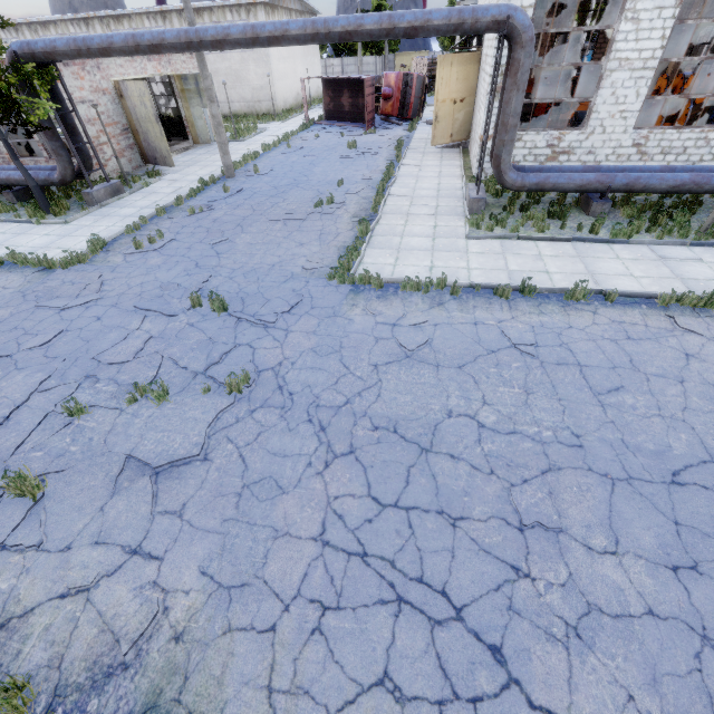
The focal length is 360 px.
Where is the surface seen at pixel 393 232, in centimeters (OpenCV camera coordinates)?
(120, -411, 1179)

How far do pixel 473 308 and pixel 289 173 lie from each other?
14305 mm

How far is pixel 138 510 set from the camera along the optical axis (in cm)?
484

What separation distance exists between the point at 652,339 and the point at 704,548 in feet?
14.0

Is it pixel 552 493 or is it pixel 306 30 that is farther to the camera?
pixel 306 30

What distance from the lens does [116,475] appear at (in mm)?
5258

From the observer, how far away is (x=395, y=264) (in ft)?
32.9

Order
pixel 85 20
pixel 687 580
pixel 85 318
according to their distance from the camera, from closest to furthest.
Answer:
pixel 687 580
pixel 85 318
pixel 85 20

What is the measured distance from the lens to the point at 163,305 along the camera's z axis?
8852 millimetres

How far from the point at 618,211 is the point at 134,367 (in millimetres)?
15348

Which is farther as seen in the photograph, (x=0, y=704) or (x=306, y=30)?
(x=306, y=30)

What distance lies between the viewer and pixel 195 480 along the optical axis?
5188mm

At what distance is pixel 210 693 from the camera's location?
3.44 meters

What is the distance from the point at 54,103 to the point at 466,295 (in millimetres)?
17732

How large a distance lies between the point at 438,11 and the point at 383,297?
26.3ft

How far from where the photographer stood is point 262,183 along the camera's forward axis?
17000 mm

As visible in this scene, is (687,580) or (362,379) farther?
(362,379)

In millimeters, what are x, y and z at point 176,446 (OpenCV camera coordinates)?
(-2795, 1393, 5539)

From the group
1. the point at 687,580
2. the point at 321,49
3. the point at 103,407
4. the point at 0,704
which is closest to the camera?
the point at 0,704

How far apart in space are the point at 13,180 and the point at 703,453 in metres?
24.1

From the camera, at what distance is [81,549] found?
443 cm

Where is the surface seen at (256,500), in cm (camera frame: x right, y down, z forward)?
(-139, 197, 491)

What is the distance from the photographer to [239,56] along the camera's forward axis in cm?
3212
